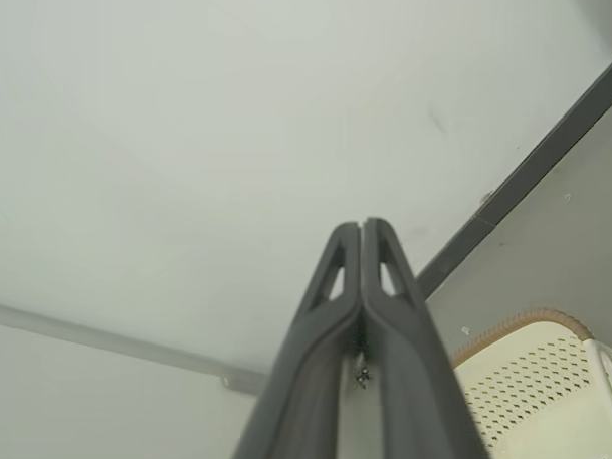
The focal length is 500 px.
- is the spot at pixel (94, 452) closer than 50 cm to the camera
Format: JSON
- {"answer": false}
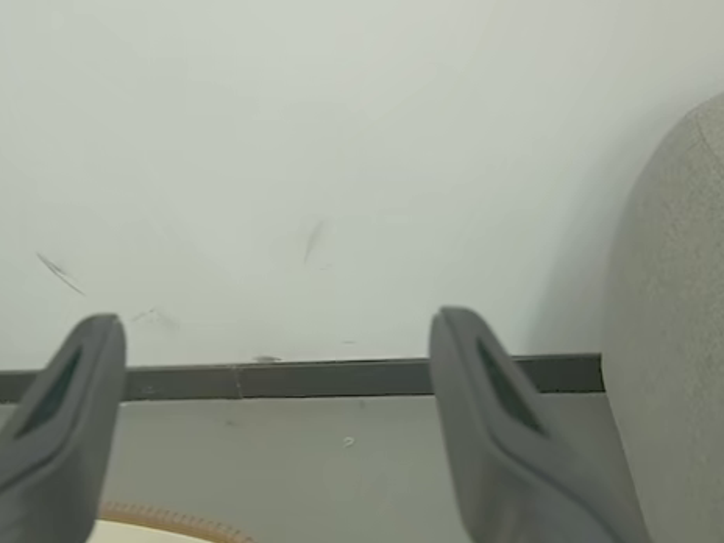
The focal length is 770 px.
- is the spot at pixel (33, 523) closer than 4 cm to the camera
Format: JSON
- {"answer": false}
